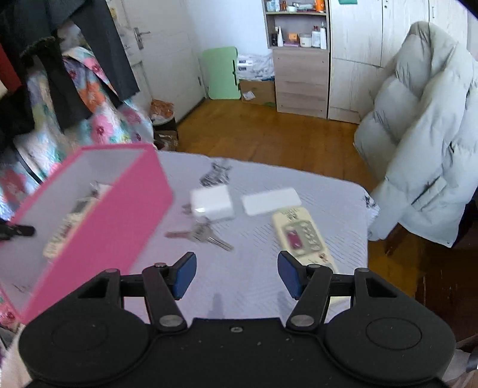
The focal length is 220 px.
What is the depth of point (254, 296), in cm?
22.9
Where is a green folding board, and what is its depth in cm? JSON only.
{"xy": [223, 75], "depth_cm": 204.3}
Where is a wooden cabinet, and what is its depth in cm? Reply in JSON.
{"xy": [302, 78], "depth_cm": 153.4}
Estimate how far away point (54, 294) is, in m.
0.151
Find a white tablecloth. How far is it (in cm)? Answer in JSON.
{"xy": [239, 283], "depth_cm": 24.4}
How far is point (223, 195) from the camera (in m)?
0.315
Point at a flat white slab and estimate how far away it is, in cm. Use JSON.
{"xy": [270, 201], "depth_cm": 32.8}
